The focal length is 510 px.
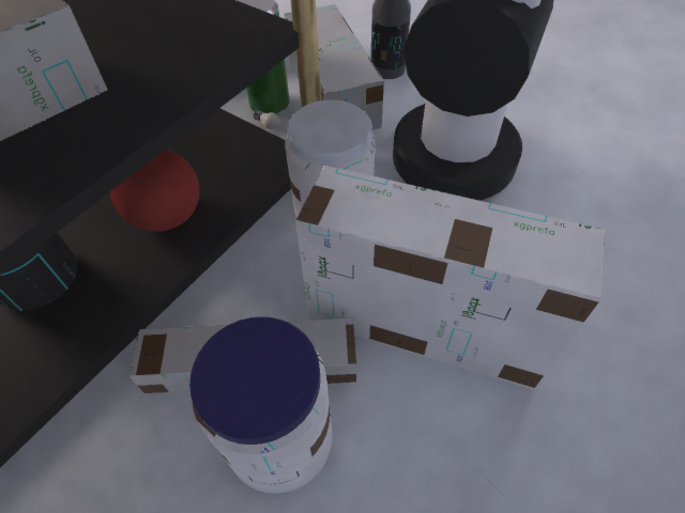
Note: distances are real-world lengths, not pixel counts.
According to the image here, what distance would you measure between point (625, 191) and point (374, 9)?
0.370 meters

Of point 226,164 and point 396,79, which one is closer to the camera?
point 226,164

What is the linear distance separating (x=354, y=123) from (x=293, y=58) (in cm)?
27.8

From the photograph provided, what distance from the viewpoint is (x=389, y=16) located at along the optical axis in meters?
0.631

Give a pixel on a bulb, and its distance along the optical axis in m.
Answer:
(267, 119), 0.629 m

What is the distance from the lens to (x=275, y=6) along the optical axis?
22.26 inches

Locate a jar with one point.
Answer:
[263,402]

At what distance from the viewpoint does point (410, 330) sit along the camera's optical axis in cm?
43.1

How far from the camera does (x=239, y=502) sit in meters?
0.392

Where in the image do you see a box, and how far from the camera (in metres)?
(447, 274), 0.352 metres

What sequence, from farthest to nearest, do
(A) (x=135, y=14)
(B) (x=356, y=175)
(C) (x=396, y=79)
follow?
1. (C) (x=396, y=79)
2. (A) (x=135, y=14)
3. (B) (x=356, y=175)

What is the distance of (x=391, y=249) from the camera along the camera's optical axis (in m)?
0.351

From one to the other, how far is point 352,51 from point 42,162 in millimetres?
385

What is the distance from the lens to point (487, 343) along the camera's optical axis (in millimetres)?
406

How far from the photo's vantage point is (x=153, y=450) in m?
0.416

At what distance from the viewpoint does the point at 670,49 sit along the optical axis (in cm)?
73.1

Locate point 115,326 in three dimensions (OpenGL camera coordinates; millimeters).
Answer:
(-207, -64, -466)

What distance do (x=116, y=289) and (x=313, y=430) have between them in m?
0.272

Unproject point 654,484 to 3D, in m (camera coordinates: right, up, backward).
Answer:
(0.240, -0.175, -0.394)

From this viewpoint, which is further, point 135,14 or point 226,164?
point 226,164
